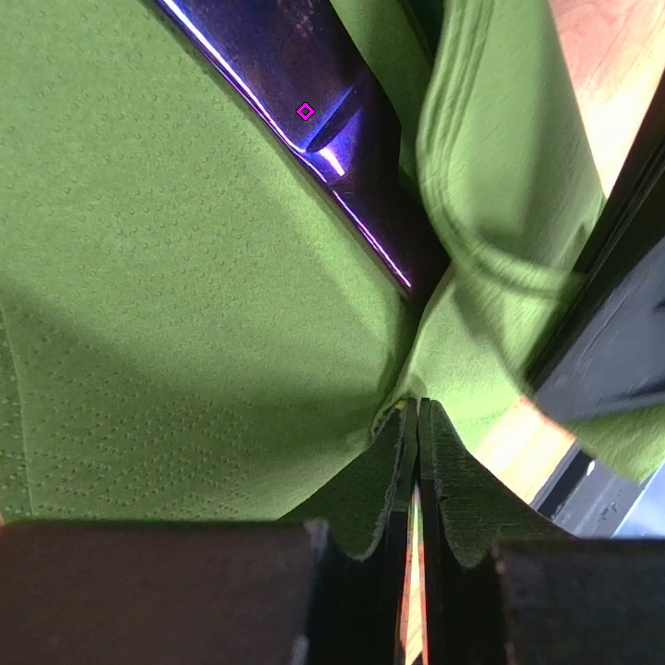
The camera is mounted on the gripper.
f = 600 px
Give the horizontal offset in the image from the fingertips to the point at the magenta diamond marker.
left: 1.7 cm
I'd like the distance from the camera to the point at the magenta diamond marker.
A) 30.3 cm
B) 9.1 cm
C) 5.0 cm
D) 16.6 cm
B) 9.1 cm
